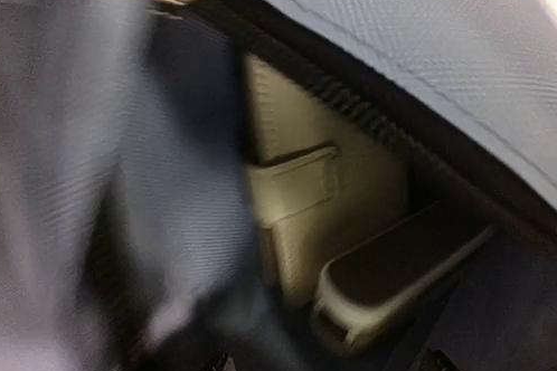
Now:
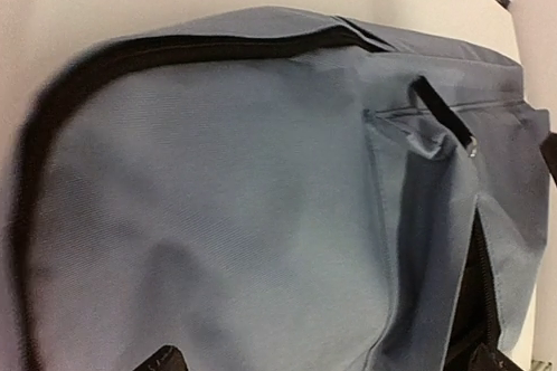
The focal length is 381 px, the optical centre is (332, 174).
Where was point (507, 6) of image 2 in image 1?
out of view
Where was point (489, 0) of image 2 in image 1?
out of view
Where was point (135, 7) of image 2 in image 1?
out of view
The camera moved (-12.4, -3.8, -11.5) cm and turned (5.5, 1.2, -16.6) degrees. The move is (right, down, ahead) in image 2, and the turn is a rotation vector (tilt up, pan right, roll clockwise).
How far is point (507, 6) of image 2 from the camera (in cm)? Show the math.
Same point in image 1: out of view, so can't triangulate
Depth: about 70.2 cm
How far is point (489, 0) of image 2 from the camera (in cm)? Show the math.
Same point in image 1: out of view, so can't triangulate
Depth: about 59.6 cm
